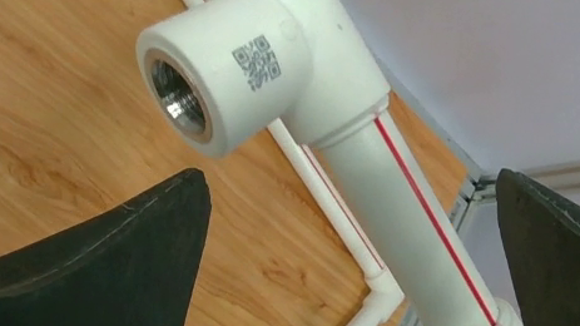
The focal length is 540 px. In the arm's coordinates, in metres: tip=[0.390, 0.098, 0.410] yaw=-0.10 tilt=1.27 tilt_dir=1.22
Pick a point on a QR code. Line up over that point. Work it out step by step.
QR code: pixel (254, 57)
Going straight down, the gripper lands at: (67, 253)
Gap right in the picture ≈ -0.031 m (as if seen from straight overhead; perspective puts the point's pixel right of the landing spot)
Gap up in the picture ≈ 0.027 m
Picture right, in the arm's axes = (cos(yaw), sin(yaw)) = (cos(-0.10), sin(-0.10)) = (0.995, -0.100)
Picture up, in the arm's axes = (-sin(yaw), cos(yaw)) = (0.100, 0.995)
Move = gap right × picture right + gap up × picture up = -0.031 × (0.995, -0.100) + 0.027 × (0.100, 0.995) = (-0.028, 0.030) m
New position = tip + move = (0.390, 0.098) + (-0.028, 0.030) = (0.362, 0.128) m
Distance to move = √((-0.028)² + 0.030²) = 0.041 m
Lined up to begin with (within 0.02 m)? 0.041 ≥ 0.02, so no
